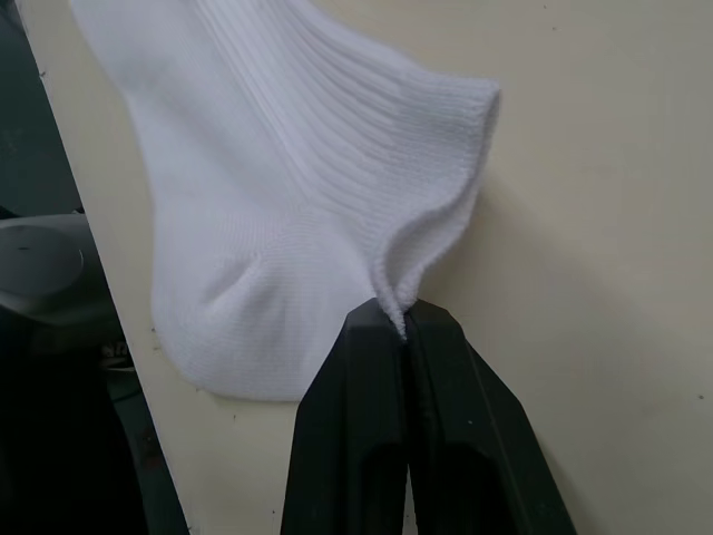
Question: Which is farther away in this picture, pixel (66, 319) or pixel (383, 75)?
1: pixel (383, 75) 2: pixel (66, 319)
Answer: 2

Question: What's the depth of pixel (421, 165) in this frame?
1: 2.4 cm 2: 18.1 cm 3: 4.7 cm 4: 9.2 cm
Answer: 4

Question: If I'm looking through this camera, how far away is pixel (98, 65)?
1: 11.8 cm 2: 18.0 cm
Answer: 2

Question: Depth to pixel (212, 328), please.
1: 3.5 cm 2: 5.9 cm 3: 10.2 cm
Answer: 3

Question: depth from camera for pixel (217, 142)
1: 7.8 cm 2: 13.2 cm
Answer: 2

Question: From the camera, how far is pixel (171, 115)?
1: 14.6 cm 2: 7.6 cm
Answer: 1

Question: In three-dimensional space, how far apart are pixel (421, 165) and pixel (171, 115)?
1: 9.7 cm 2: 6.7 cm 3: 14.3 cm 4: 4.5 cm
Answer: 1

